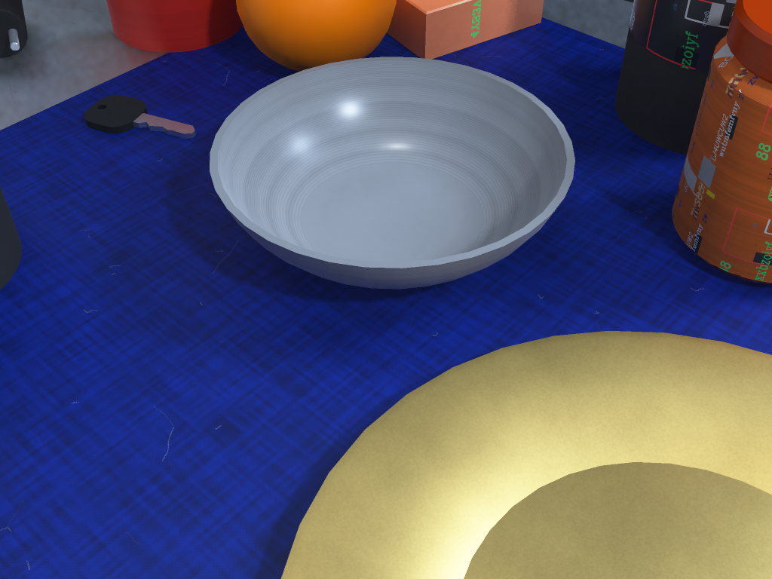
- Work out how far the bowl at <392, 170> is from the camera's viewpoint. Report lengths in m.
- 0.386 metres
- Work out how far the key at <130, 117> is from the camera's viewpoint. Report lengths in m.
- 0.418 metres
- Work out how far the point at <567, 168> is from the camera's viewpoint. Report lengths in m.
- 0.331 metres
- Work out how far the point at <623, 37> is from the camera's viewpoint. Report lengths in m.
- 0.479 metres
- Work out how far the point at <647, 546> is from the camera's viewpoint. Report lengths in m.
- 0.256 metres
- Work out how far the point at <369, 491> is from the camera's viewpoint. Report lengths in m.
- 0.259 metres
- please estimate depth for the point at <698, 289>
Report lengths in m.
- 0.337 metres
